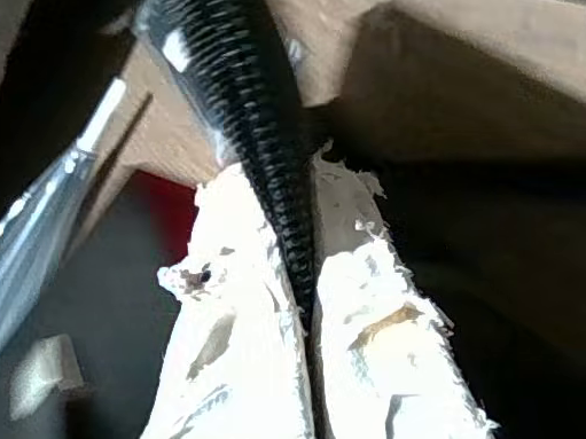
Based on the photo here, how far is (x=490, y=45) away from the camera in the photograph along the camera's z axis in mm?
386

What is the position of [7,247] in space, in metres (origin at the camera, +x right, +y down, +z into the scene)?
(-0.244, 0.024, 0.614)

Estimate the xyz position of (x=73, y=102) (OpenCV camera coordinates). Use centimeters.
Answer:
(-20.0, -10.6, 66.2)

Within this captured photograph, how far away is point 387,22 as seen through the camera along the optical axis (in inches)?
17.46

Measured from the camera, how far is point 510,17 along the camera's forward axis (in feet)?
1.241

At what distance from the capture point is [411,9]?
43.1cm

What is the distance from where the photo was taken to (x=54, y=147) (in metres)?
0.657

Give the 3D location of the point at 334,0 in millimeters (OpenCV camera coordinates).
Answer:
(26, -140, 481)

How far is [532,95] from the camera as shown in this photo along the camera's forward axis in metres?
0.363

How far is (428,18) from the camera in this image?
421mm

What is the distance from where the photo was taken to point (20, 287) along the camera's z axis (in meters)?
0.622

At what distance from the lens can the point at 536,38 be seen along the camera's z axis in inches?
14.38
